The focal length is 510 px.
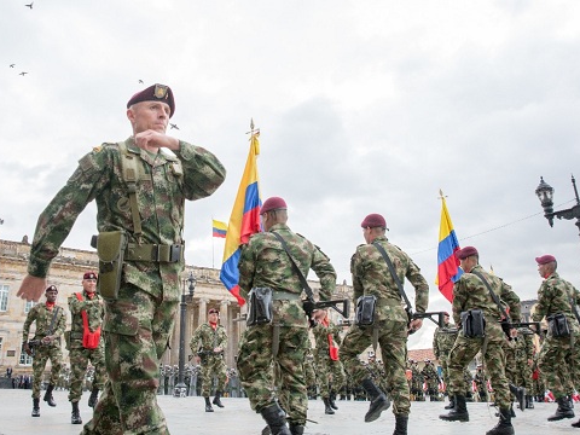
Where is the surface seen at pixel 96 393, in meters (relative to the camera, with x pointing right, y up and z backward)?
(-3.34, -3.03, -8.78)

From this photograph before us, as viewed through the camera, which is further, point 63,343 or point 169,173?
point 63,343

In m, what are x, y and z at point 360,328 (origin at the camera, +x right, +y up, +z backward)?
(0.83, -1.30, -5.97)

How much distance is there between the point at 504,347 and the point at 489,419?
80.9 inches

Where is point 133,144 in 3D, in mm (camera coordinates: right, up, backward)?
(-993, 464, -3234)

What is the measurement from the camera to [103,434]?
2.74 m

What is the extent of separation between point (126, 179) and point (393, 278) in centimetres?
400

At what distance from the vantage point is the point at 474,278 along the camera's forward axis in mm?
6994

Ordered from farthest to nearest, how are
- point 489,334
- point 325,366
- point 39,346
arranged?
1. point 325,366
2. point 39,346
3. point 489,334

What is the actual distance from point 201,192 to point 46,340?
774 cm

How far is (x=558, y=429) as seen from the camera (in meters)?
6.41

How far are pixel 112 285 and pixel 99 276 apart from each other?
0.47 feet

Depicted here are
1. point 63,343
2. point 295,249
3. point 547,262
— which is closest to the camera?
point 295,249

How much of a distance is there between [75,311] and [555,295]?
7.73 meters

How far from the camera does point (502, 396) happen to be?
6.10 metres

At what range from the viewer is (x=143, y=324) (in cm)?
273

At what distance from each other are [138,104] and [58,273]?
4172 centimetres

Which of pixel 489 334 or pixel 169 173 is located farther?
pixel 489 334

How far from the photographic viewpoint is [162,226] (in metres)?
3.05

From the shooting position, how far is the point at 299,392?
16.2 ft

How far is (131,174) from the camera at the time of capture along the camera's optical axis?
9.94ft

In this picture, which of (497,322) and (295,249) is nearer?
(295,249)

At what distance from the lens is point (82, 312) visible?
8.49m
